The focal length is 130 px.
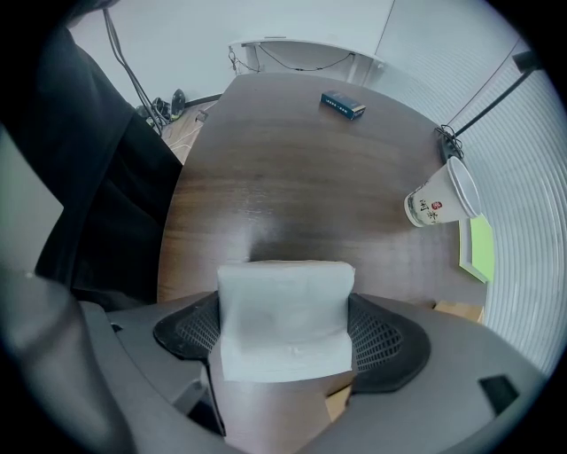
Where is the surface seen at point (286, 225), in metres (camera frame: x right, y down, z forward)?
(0.003, -0.003, 0.142)

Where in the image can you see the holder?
(460, 310)

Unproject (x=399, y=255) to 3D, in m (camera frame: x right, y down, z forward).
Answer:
(0.147, 0.035, 0.137)

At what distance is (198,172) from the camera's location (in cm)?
15.4

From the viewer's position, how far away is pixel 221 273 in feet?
0.24

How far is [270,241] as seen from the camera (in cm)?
13.8

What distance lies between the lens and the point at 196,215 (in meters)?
0.14

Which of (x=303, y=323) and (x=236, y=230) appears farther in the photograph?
(x=236, y=230)

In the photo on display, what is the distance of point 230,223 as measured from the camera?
0.14 metres

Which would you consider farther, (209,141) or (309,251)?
(209,141)

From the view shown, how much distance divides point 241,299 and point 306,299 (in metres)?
0.04

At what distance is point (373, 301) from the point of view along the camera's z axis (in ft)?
0.20

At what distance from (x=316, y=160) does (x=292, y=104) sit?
14.2 centimetres

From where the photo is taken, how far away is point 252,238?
13.8 cm

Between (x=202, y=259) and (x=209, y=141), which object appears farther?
(x=209, y=141)

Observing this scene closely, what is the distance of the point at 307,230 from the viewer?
0.14 metres

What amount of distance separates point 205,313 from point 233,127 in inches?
9.36

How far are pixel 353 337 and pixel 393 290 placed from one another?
0.11 m
